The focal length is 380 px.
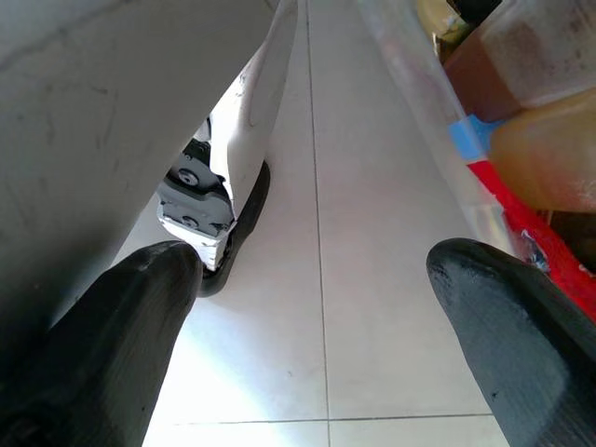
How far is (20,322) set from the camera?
0.064 meters

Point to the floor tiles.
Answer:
(372, 279)

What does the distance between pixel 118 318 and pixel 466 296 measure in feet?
0.235

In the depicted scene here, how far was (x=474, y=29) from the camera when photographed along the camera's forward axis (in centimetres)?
27.2

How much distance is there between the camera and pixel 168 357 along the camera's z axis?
0.087 meters

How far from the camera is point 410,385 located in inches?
20.80

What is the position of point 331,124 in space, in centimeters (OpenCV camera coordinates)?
(4.8, -13.4, 52.9)

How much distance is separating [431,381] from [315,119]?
0.402 meters

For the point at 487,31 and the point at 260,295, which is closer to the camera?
the point at 487,31

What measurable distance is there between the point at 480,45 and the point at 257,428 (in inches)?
21.51

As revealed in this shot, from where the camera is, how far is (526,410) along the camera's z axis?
0.224 ft

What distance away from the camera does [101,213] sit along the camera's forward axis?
78 millimetres

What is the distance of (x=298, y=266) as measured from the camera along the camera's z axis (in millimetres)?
530

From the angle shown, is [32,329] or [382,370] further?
[382,370]

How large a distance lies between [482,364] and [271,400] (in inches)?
20.57

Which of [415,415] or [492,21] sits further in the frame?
[415,415]

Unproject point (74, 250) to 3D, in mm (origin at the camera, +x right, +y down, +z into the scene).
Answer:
(-43, 6, 73)

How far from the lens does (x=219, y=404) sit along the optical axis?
547 millimetres
